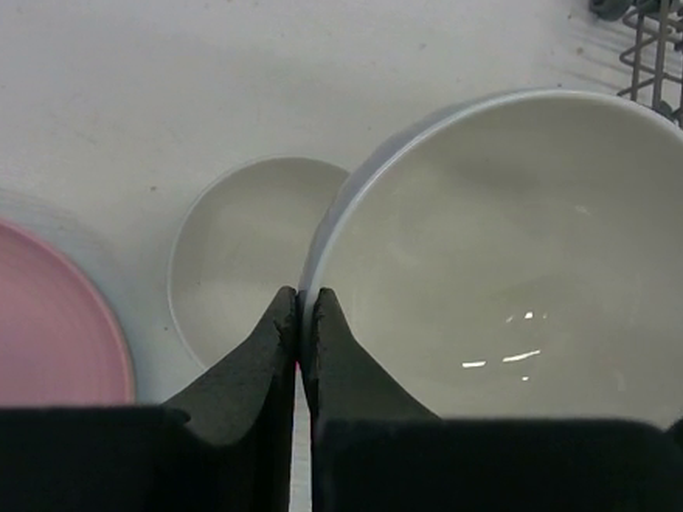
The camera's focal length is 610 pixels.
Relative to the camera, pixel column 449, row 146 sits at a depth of 156 millimeters.
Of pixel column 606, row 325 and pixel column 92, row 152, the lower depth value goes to pixel column 606, row 325.
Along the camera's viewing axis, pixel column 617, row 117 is 138 millimeters out.
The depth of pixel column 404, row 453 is 36 millimeters.
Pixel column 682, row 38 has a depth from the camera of 436 millimeters.
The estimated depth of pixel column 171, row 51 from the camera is 361 millimeters.
